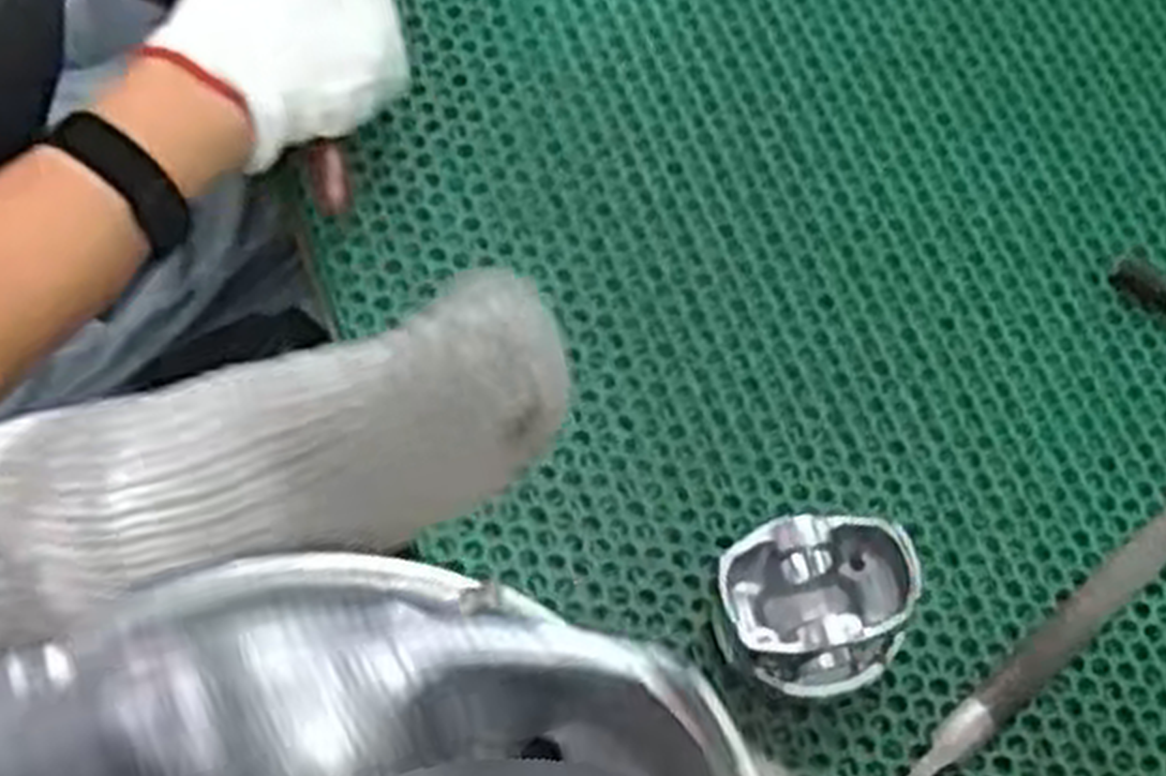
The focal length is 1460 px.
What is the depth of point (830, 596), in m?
0.60
